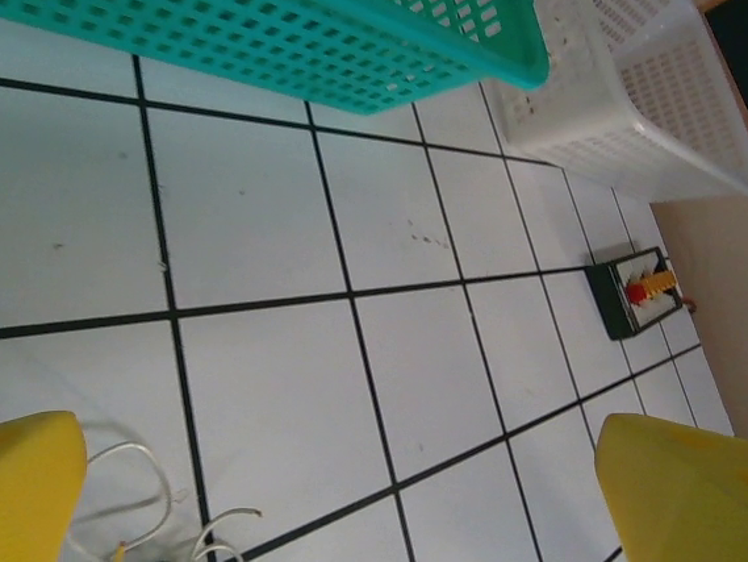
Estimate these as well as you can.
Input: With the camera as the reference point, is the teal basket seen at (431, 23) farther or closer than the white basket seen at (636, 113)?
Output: Closer
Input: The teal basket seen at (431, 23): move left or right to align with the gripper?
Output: Left
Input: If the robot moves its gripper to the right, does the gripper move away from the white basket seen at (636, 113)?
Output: No
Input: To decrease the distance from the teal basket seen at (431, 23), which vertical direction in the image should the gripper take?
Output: Up
